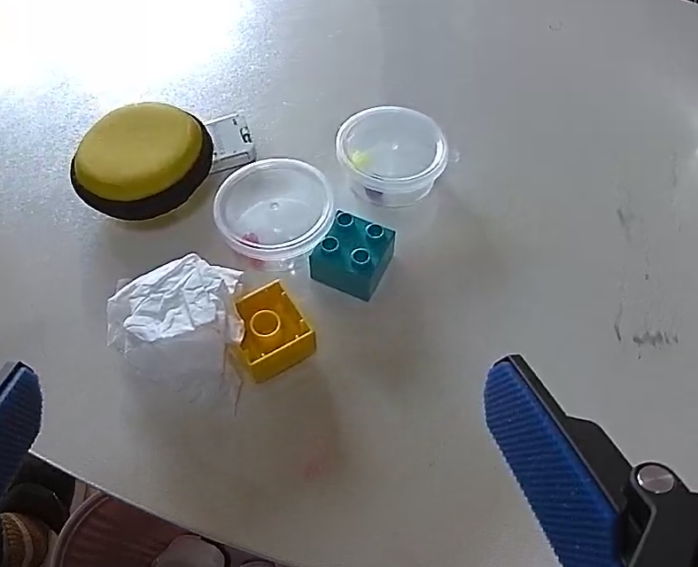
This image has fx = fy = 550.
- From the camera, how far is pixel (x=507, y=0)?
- Roughly 411 mm.
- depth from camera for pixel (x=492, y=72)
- Roughly 357 mm.
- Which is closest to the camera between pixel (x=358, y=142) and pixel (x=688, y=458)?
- Pixel (x=688, y=458).
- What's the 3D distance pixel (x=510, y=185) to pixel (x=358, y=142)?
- Roughly 91 mm.
